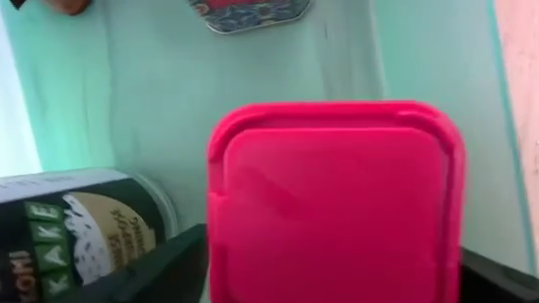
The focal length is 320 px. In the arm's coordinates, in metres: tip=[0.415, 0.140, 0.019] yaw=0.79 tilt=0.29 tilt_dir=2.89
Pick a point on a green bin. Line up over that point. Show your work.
Green bin: pixel (283, 68)
Going straight down, the gripper lands at: (305, 236)
Gap right in the picture ≈ -0.012 m
Gap up in the picture ≈ 0.064 m
Picture right, in the arm's axes = (cos(yaw), sin(yaw)) = (cos(0.79), sin(0.79)) = (0.704, 0.710)
Picture up, in the arm's axes = (-sin(yaw), cos(yaw)) = (-0.710, 0.704)
Move = gap right · picture right + gap up · picture up = -0.012 · (0.704, 0.710) + 0.064 · (-0.710, 0.704) = (-0.054, 0.037) m
New position = tip + move = (0.415, 0.140) + (-0.054, 0.037) = (0.361, 0.177) m
Length of the move = √((-0.054)² + 0.037²) = 0.065 m
Lined up to begin with (within 0.02 m)? 0.065 ≥ 0.02, so no
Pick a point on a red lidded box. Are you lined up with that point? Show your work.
Red lidded box: pixel (333, 197)
Going straight down, the gripper lands at: (305, 236)
Gap right in the picture ≈ 0.009 m
Gap up in the picture ≈ 0.018 m
Picture right, in the arm's axes = (cos(yaw), sin(yaw)) = (cos(0.79), sin(0.79)) = (0.704, 0.710)
Picture up, in the arm's axes = (-sin(yaw), cos(yaw)) = (-0.710, 0.704)
Move = gap right · picture right + gap up · picture up = 0.009 · (0.704, 0.710) + 0.018 · (-0.710, 0.704) = (-0.006, 0.019) m
New position = tip + move = (0.415, 0.140) + (-0.006, 0.019) = (0.409, 0.159) m
Length of the move = √((-0.006)² + 0.019²) = 0.01992 m
Lined up (within 0.02 m)? 0.01992 < 0.02, so yes
